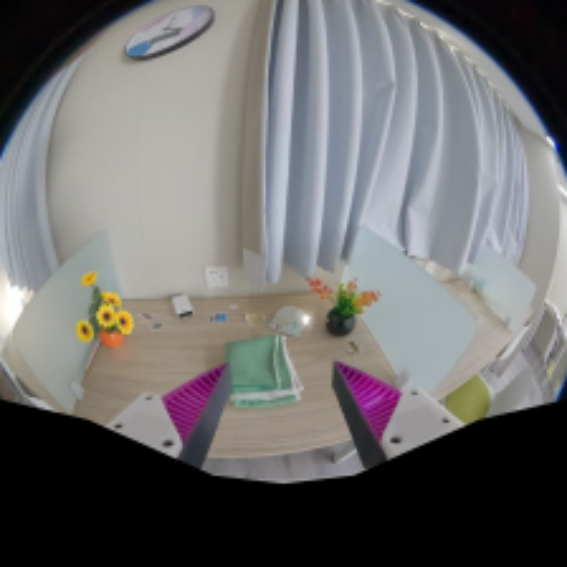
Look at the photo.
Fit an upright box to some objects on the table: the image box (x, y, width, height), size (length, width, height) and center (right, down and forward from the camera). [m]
- green folded cloth: [225, 334, 74, 74]; [0.204, 0.164, 0.039]; [-0.068, 0.241, 0.570] m

